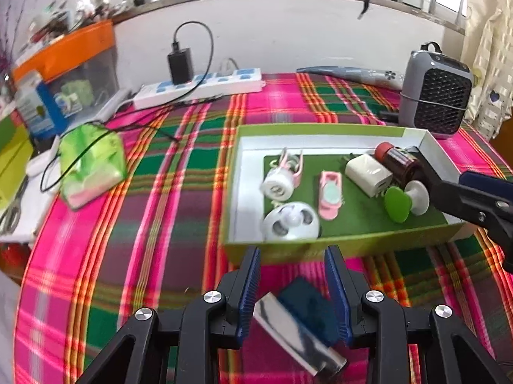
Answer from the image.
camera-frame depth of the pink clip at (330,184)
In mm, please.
204 millimetres.
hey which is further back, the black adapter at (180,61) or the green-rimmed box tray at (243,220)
The black adapter.
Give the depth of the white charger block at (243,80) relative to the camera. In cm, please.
37.7 centimetres.
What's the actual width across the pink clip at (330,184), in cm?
2.0 centimetres.
